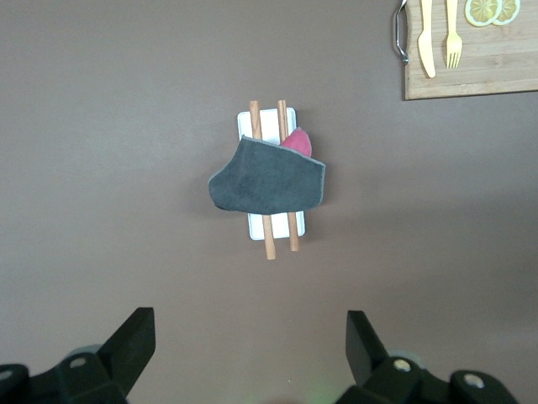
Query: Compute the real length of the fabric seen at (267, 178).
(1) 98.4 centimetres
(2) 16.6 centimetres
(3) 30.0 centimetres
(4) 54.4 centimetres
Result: (2) 16.6 centimetres
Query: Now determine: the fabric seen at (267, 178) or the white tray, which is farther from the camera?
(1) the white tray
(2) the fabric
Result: (1) the white tray
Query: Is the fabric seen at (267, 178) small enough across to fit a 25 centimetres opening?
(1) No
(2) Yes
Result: (2) Yes
